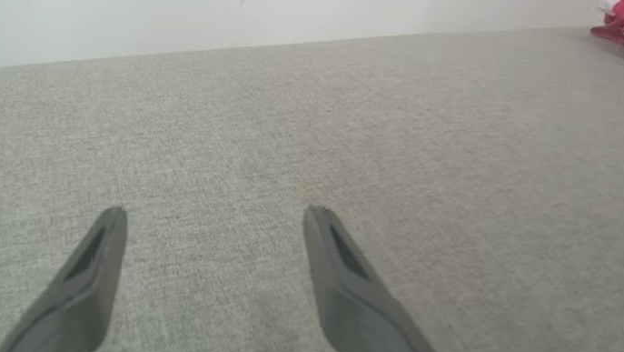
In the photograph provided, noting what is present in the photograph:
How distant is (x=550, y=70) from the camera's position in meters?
0.36

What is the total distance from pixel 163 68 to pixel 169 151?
10.6cm

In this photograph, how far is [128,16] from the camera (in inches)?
17.84

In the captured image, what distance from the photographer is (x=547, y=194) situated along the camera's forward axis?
0.693 feet

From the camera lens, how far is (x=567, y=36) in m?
0.47

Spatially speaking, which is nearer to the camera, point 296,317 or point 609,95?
point 296,317

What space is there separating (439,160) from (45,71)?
0.23 m

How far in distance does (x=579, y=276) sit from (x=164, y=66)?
237mm

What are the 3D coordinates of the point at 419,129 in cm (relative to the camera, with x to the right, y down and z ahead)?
(5.3, -2.3, 24.2)

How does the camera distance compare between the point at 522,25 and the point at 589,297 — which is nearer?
the point at 589,297

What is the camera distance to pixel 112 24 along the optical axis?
17.63 inches

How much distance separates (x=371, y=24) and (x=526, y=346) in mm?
527

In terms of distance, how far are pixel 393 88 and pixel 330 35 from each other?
1.071 feet

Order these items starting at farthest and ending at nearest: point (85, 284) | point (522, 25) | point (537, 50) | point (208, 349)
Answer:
point (522, 25)
point (537, 50)
point (208, 349)
point (85, 284)

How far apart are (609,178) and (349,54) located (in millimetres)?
178

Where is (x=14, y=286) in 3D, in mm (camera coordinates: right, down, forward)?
(-91, 34, 116)

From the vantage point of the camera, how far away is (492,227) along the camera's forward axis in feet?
0.61

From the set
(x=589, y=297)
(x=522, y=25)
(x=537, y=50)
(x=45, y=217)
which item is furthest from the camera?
(x=522, y=25)

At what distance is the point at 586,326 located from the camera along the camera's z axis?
154 millimetres

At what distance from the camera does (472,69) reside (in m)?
0.34

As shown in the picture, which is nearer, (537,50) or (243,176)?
(243,176)

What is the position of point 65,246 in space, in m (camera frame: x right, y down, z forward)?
(-0.082, 0.023, 0.132)

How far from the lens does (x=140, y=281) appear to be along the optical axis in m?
0.13
